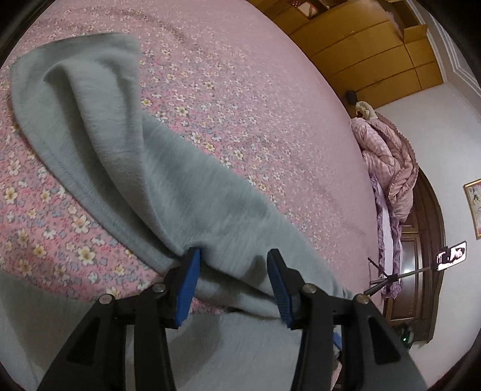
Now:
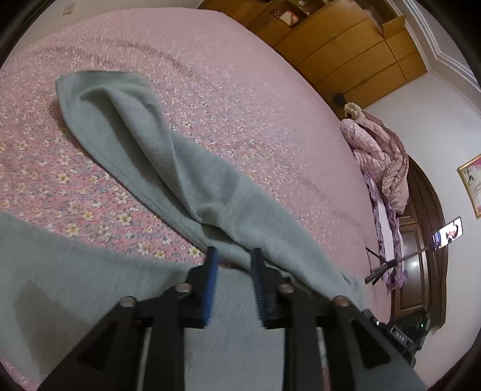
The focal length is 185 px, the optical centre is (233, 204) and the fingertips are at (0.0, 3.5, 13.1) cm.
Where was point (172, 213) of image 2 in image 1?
[149, 250]
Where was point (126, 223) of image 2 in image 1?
[88, 262]
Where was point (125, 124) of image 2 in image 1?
[81, 117]
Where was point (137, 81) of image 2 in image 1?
[122, 44]
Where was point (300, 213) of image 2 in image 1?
[313, 229]
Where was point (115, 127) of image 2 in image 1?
[75, 121]
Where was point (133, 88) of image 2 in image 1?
[112, 55]
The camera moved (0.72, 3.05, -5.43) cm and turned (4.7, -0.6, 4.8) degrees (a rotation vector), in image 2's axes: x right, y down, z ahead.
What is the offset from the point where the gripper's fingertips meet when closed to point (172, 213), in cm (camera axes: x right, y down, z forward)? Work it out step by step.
In image 1: (149, 250)
Lens distortion: small
Without the rotation = (149, 250) rotated by (-4.7, 0.6, -4.8) degrees = (154, 273)
Shift in y = 273 − 213 = 60 px
Pixels from centre = 273 − 204 = 69 px
Depth = (focal length × move down − pixels from centre × move ahead) ÷ shift = (185 × 3.05 − 69 × (-5.43)) ÷ 60 = (564.25 − (-374.67)) ÷ 60 = 938.92 ÷ 60 = 15.6 cm
Right of the camera ≈ -5.4 cm
Down from the camera ≈ 0.7 cm
From the fingertips = (right, down, depth) − fingertips = (-5.4, 0.7, 15.6) − (0.0, 3.5, 13.1) = (-5.4, -2.8, 2.5) cm
Between the fingers? no
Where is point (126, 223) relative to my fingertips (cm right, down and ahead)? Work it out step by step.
In image 1: (88, 262)
Lens distortion: too large to triangulate
Estimated depth ≈ 12.9 cm
Right of the camera ≈ -8.6 cm
Down from the camera ≈ 1.5 cm
From the fingertips = (right, down, depth) − fingertips = (-8.6, 1.5, 12.9) − (0.0, 3.5, 13.1) = (-8.6, -2.0, -0.2) cm
Between the fingers? no
